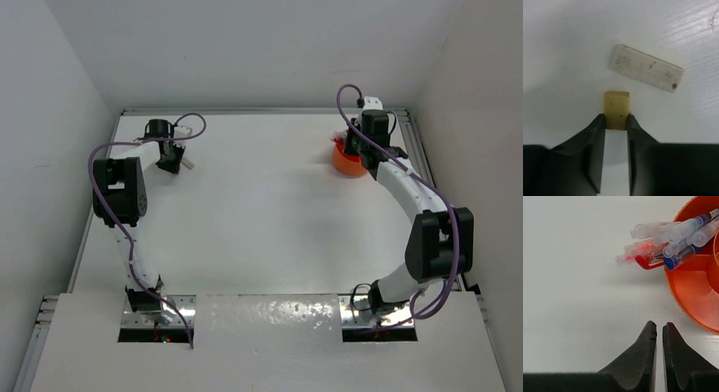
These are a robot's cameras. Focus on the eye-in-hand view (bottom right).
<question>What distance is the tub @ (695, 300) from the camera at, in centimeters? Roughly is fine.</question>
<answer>29 centimeters</answer>
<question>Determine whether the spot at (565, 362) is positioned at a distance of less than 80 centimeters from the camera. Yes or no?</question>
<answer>Yes</answer>
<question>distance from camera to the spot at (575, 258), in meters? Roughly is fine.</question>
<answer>0.37 meters</answer>
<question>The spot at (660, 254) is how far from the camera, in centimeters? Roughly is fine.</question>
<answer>20 centimeters</answer>
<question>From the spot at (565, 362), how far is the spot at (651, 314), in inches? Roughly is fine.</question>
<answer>5 inches</answer>
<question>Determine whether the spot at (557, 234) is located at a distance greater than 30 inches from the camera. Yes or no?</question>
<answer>No</answer>
